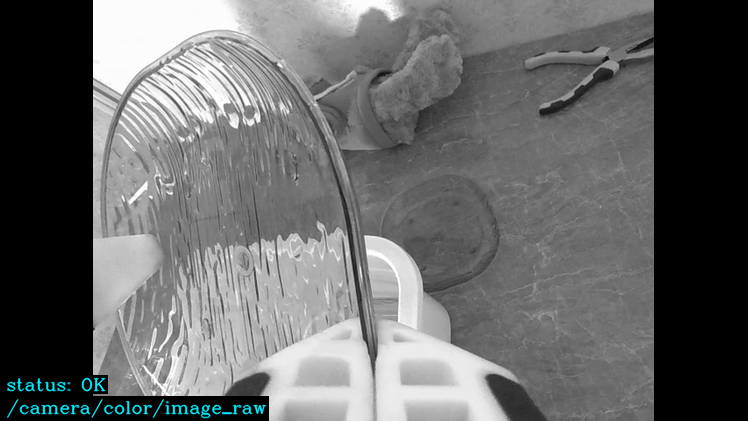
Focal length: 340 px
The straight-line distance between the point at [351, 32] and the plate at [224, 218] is 18.0 inches.
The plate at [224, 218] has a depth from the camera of 5.6 inches.
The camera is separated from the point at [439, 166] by 18.4 inches.
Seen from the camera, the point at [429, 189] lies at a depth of 17.7 inches.
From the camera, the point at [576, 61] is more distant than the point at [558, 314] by 3.4 inches.
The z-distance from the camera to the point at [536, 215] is 15.3 inches.
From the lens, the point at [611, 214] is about 14.0 inches away.
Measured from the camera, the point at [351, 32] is 20.1 inches away.
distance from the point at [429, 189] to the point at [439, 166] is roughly 1.6 inches
